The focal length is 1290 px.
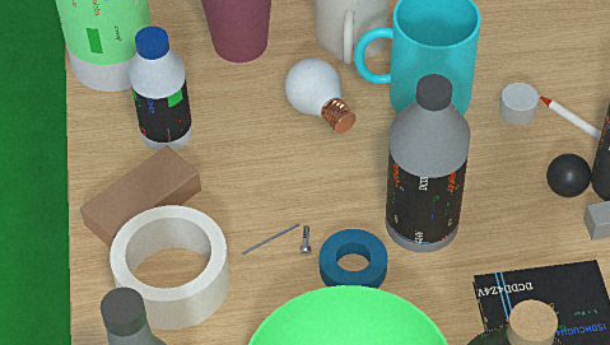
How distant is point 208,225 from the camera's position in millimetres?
1161

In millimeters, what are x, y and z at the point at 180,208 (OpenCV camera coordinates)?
(-113, 32, 1174)

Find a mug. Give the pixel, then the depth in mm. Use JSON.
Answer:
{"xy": [345, 13], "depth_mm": 1283}

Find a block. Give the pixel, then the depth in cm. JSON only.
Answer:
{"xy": [141, 194], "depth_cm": 120.6}

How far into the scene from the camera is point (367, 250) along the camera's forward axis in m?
1.180

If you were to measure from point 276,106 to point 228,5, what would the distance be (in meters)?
0.115

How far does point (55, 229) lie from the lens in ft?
6.581

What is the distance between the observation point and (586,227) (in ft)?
3.966

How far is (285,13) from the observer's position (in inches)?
54.73

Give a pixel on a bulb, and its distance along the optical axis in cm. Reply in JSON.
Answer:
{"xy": [319, 93], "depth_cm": 126.0}

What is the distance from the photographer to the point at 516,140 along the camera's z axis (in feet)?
4.189

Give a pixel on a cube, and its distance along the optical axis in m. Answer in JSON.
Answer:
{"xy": [601, 220], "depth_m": 1.183}

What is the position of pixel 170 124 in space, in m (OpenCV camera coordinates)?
(-0.129, -0.046, 1.244)

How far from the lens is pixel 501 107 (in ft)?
4.224

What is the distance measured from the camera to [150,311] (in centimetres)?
113.0
